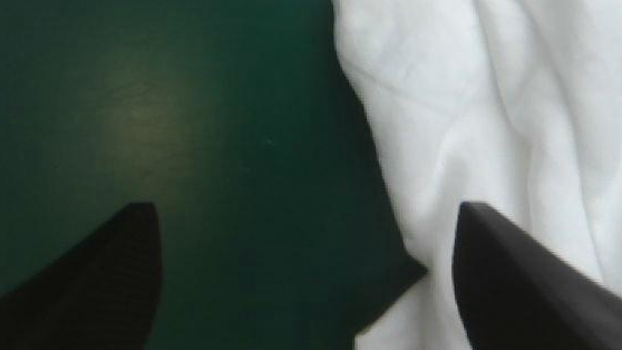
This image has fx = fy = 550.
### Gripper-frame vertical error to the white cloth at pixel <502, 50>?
Up by 1.1 inches

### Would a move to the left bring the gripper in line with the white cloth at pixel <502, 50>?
Nope

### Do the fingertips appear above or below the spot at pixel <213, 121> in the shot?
Below

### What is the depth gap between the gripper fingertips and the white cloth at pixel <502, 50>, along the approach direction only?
2.0 inches

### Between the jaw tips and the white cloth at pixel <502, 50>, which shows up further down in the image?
The jaw tips

